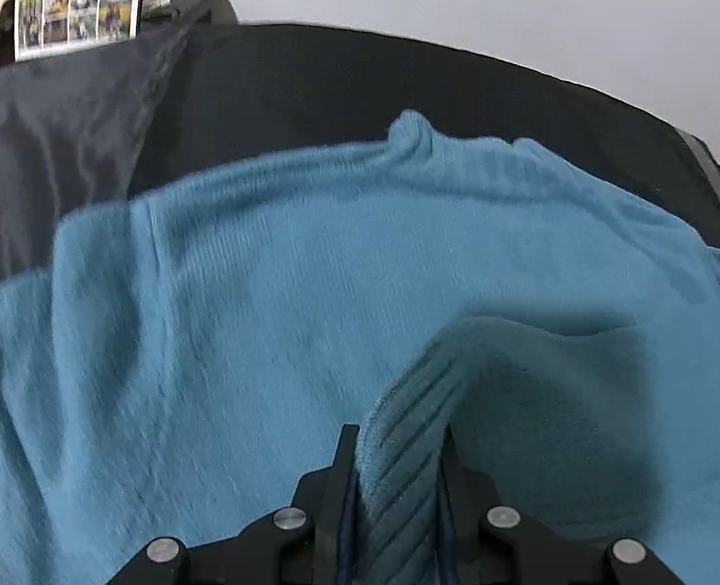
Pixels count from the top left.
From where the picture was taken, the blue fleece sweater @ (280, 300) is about 16.4 cm away.
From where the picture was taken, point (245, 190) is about 18.5 cm away.
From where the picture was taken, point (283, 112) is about 23.1 cm away.
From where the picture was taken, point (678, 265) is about 22.9 cm away.
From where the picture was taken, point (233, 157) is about 20.8 cm away.
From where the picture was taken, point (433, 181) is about 21.2 cm away.
